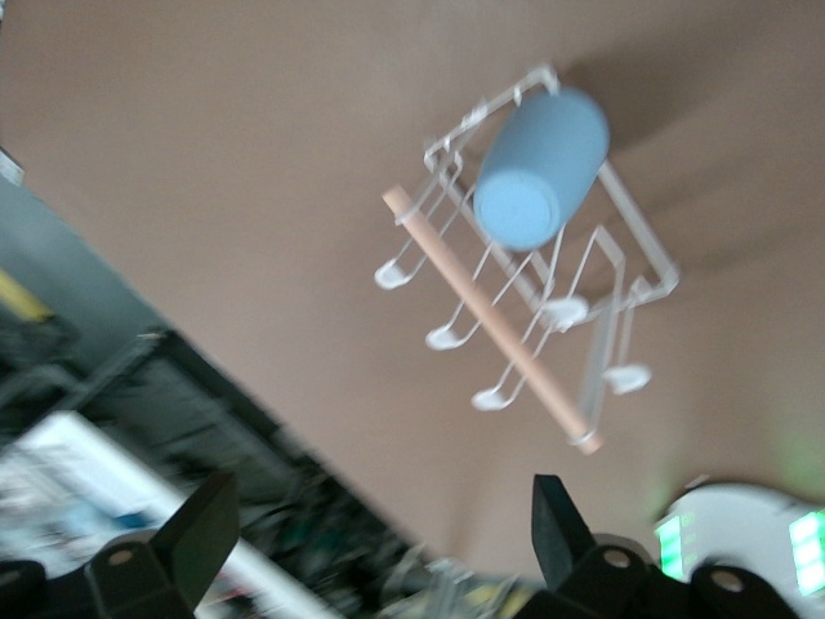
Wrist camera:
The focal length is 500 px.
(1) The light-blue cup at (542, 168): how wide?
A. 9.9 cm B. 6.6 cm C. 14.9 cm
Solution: B.
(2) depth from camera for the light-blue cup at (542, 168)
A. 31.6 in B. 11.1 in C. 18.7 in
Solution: B.
